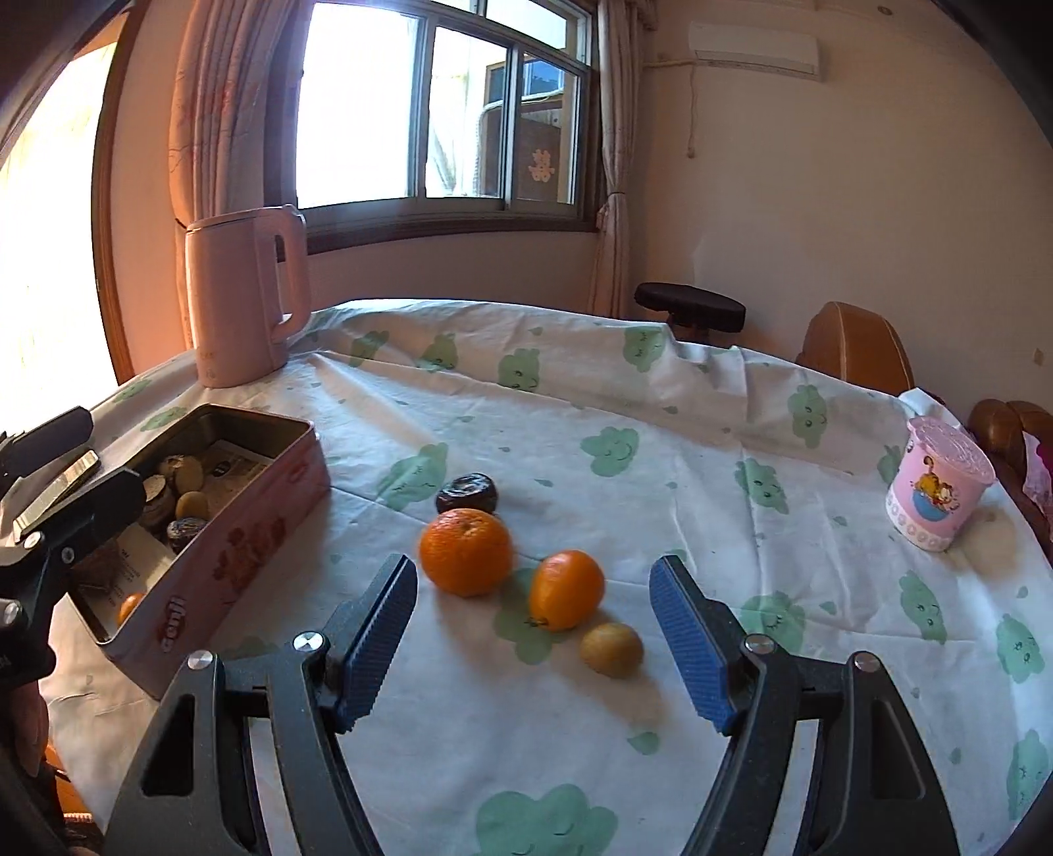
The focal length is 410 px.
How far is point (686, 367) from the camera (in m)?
0.352
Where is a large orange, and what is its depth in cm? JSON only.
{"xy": [466, 548], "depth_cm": 18.4}
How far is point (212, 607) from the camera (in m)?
0.151
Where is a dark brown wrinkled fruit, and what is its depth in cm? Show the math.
Position in the image: (469, 492)
Endpoints: (437, 493), (497, 493)
Size in pixels = 497 − 437 = 60 px
True size ≈ 3.6 cm
Distance from the camera = focal length × true size ÷ size in pixels = 410 × 3.6 ÷ 60 = 24.6 cm
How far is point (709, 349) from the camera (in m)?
0.378
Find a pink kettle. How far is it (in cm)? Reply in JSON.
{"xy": [239, 328], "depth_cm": 37.6}
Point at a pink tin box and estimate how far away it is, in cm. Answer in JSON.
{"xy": [264, 471], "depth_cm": 19.3}
